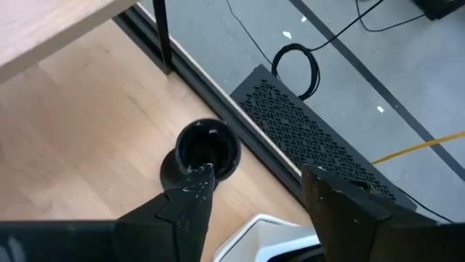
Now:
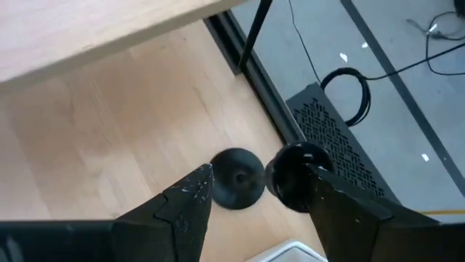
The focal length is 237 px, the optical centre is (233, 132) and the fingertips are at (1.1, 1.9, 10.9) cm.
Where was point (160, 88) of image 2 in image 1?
[93, 106]
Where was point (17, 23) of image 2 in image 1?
out of view
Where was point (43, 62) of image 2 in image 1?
out of view
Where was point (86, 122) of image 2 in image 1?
[21, 159]
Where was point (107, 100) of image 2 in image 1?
[39, 131]
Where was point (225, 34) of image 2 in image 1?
[140, 31]
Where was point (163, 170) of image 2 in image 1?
[118, 185]
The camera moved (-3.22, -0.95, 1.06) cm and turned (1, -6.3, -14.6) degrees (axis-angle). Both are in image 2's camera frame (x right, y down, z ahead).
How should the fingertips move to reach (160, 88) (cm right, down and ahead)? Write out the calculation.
In image 1: (93, 106)
Lens distortion: small
Without the rotation = (93, 106) rotated by (-1, 6.3, 14.6) degrees = (136, 82)
Shift in x = 136 - 160 = -24 px
Pixels from centre = 136 - 233 = -97 px
Depth = (focal length * move right - pixels from centre * move ahead) / shift = (237 * (-3.22) - (-97) * 1.06) / (-24) = (-763.14 - (-102.82)) / (-24) = -660.32 / (-24) = 27.5 cm
Right of the camera ≈ -8.6 cm
Down from the camera ≈ -5.2 cm
Offset = (right, down, depth) - fingertips = (-8.6, -5.2, 27.5) - (1.1, 1.9, 10.9) = (-9.7, -7.1, 16.6) cm
Between the fingers? no
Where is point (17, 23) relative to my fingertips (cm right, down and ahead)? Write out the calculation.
In image 1: out of view, so can't triangulate
Depth by eye ≈ 12.2 cm
Right of the camera ≈ -11.3 cm
Down from the camera ≈ -5.7 cm
Offset = (right, down, depth) - fingertips = (-11.3, -5.7, 12.2) - (1.1, 1.9, 10.9) = (-12.4, -7.6, 1.3) cm
Between the fingers? no
